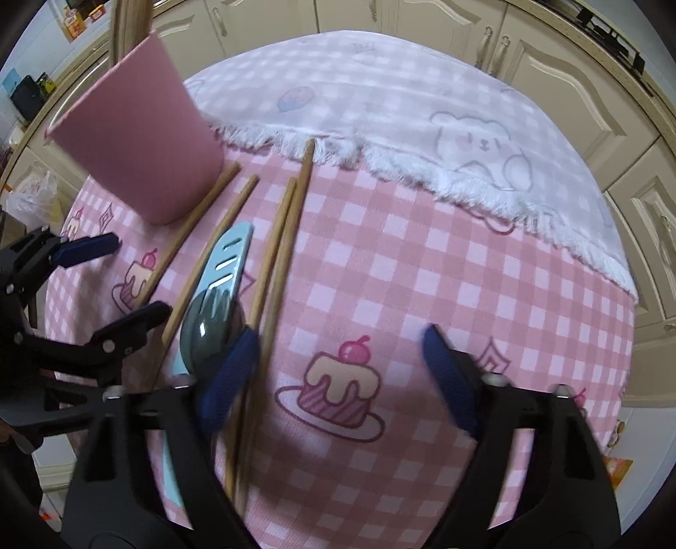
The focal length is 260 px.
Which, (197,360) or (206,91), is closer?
(197,360)

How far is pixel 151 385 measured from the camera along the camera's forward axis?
0.376 ft

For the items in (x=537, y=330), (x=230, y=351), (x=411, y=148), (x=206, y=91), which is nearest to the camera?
(x=230, y=351)

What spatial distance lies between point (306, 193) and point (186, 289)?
9.1 centimetres

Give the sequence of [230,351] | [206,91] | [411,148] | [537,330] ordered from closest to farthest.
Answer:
[230,351]
[537,330]
[411,148]
[206,91]

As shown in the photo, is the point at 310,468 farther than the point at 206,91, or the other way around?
the point at 206,91

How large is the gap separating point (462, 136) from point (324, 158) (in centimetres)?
9.7

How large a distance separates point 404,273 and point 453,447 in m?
0.10

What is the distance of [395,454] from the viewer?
0.330 feet

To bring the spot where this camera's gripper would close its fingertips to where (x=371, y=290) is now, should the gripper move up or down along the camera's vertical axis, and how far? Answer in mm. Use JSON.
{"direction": "up", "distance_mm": 22}

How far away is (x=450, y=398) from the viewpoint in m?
0.08

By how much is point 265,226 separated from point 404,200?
8.0 cm

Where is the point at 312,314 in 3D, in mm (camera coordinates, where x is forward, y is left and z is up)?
(126, 14, -27)

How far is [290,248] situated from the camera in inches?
5.40

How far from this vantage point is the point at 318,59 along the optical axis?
0.20 meters

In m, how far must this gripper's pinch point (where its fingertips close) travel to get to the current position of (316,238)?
0.05

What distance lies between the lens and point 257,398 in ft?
0.37

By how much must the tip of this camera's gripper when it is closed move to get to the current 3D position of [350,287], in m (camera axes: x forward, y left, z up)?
(0.000, -0.004, 0.023)

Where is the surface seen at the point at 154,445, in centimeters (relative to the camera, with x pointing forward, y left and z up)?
(10.2, 11.9, -11.9)

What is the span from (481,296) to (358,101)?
157mm

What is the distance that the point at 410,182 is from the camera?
14.4 centimetres

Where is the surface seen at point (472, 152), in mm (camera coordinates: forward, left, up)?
(149, -89, 72)

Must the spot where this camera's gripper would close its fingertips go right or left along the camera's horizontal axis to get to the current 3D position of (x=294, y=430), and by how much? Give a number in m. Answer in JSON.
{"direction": "left", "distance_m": 0.024}

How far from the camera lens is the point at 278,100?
0.581 feet

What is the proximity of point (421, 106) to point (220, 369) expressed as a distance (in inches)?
8.01

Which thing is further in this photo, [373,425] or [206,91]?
[206,91]

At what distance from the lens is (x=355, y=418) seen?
10.9 centimetres
